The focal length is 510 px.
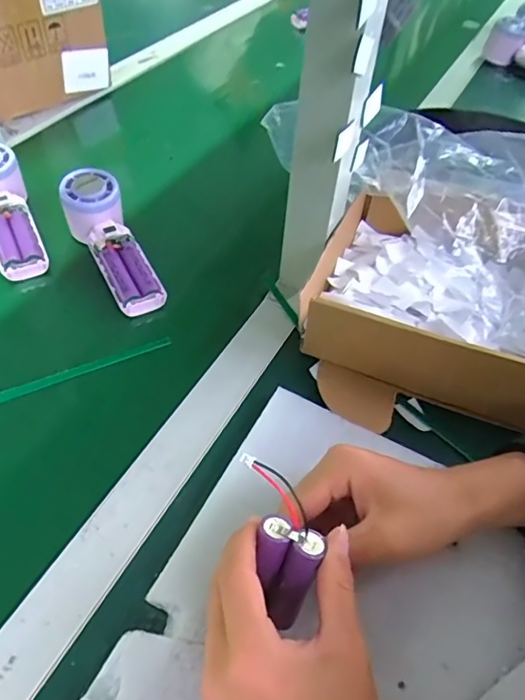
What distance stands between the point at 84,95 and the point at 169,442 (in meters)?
0.563

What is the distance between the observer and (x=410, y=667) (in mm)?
287

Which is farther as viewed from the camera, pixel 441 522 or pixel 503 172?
pixel 503 172

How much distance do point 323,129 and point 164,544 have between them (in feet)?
1.025

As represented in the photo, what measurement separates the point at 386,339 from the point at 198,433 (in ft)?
0.517

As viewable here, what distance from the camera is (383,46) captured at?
370 millimetres

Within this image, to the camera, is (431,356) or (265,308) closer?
(431,356)

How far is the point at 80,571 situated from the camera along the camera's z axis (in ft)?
1.043

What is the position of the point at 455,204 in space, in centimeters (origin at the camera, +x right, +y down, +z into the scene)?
(16.0, -12.0, 43.0)

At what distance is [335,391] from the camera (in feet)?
1.431

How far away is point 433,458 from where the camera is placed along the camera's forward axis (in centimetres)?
37.2

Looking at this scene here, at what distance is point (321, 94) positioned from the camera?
357 millimetres

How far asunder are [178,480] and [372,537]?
0.485 ft

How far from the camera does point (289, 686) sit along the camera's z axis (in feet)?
0.689

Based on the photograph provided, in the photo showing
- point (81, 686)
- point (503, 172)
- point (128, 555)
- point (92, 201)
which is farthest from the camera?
point (92, 201)

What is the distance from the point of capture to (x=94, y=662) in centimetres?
28.7

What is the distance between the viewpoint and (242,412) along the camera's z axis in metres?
0.387

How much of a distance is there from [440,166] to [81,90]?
0.513 m

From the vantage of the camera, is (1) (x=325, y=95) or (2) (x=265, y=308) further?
(2) (x=265, y=308)

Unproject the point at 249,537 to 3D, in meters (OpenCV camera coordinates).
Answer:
(-0.007, 0.096, 0.258)

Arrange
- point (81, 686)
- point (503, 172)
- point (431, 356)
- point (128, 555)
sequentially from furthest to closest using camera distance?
point (503, 172), point (431, 356), point (128, 555), point (81, 686)

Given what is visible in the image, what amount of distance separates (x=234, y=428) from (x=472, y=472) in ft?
0.541

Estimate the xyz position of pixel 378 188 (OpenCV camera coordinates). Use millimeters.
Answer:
(103, -143, 459)
